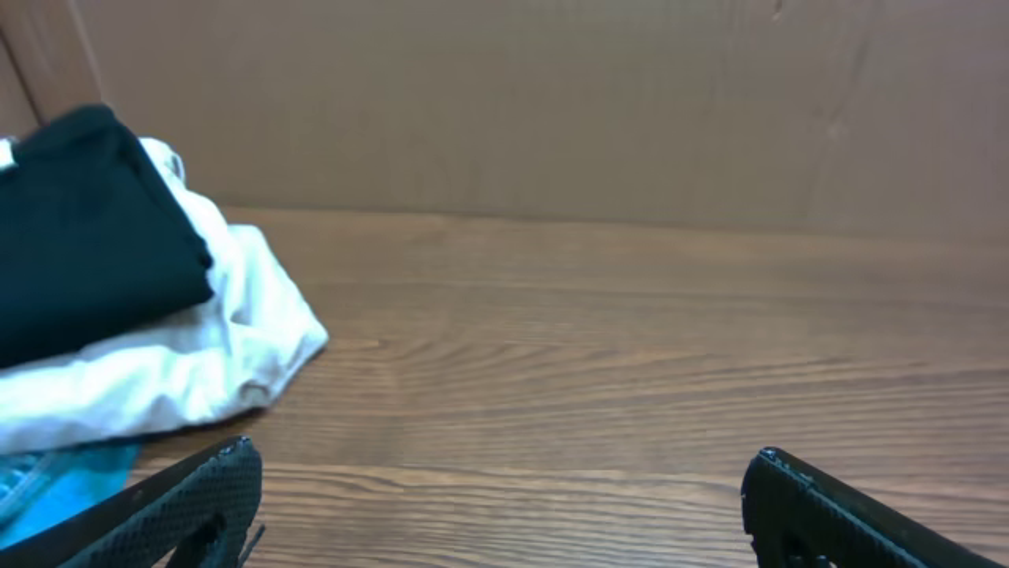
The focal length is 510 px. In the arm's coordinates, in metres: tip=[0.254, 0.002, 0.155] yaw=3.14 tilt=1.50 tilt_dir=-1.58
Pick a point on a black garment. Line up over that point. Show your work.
Black garment: pixel (106, 261)
Where the gripper would land: below the picture
Offset right in the picture ~ -0.207 m
Offset up in the picture ~ 0.174 m
Picture right, in the arm's axes = (cos(yaw), sin(yaw)) = (cos(3.14), sin(3.14)) = (-1.000, 0.002)
Picture up, in the arm's axes = (-sin(yaw), cos(yaw)) = (-0.002, -1.000)
Move = offset right * picture right + offset up * picture up = -0.207 * (-1.000, 0.002) + 0.174 * (-0.002, -1.000) = (0.207, -0.174) m
Target = tip + move = (0.254, 0.002) + (0.207, -0.174) = (0.461, -0.172) m
Distance to move = sqrt(0.207**2 + (-0.174)**2) = 0.270 m
Lined up to begin with (within 0.02 m)? 0.270 >= 0.02, so no
